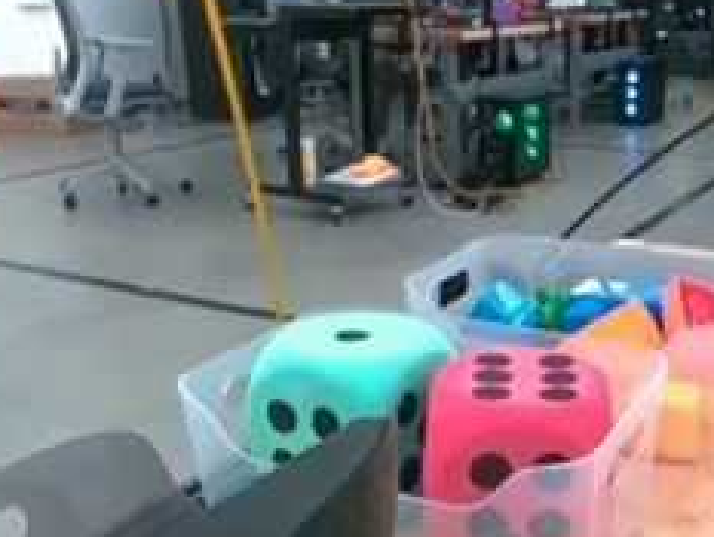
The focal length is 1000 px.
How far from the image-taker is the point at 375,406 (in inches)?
18.31

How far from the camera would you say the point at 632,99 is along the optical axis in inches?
197.46

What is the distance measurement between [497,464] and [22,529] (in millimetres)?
186

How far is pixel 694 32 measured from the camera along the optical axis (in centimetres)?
502.3

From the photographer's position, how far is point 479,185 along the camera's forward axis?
4.522 m

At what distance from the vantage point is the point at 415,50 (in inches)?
170.36

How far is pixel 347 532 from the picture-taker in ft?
0.293

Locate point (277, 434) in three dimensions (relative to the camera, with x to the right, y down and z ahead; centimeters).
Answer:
(-3.6, 7.9, 48.9)

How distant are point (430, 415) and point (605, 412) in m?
0.076

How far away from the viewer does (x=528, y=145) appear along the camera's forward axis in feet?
14.706

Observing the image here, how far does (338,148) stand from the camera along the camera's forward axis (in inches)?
187.60

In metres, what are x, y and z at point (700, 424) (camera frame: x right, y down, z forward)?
(0.180, 0.082, 0.499)

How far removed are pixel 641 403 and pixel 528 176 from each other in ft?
13.716

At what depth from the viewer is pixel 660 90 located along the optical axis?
5027mm

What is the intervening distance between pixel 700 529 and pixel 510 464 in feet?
0.385

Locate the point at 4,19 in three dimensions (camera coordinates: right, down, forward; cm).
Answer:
(-197.2, -142.6, 618.4)

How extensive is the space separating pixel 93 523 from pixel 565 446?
0.189m

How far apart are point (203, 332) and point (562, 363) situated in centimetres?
262.8
